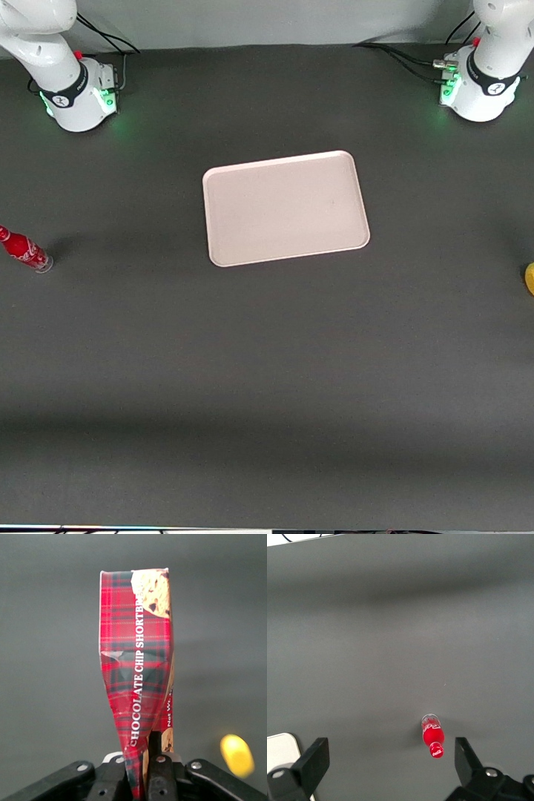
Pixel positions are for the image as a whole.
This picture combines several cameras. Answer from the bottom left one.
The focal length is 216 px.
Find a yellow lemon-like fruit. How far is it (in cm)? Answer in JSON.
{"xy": [237, 756], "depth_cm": 41.4}
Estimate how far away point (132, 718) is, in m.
0.101
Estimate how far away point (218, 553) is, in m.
0.396
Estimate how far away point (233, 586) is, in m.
0.404
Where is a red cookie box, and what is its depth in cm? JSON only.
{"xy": [138, 673], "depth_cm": 10.3}
